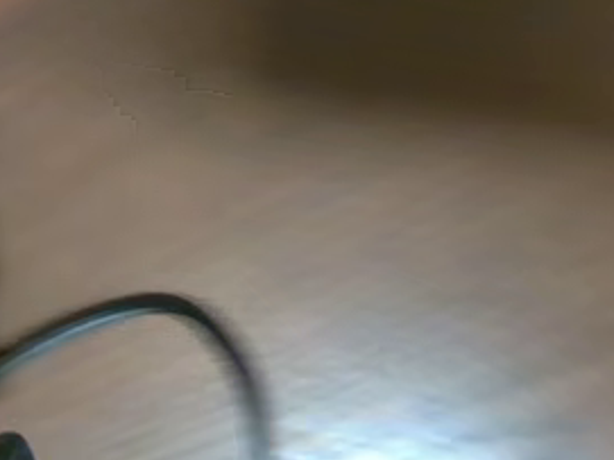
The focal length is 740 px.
**Depth estimate for pixel [402, 365], please. Report lengths in cm. Round it.**
21 cm

**Say the depth of pixel [286, 286]. Report lengths in cm. Round it.**
22 cm

**How far does pixel [352, 302] lie from the point of view of this shot? Report lengths in cm. Round it.**
21 cm

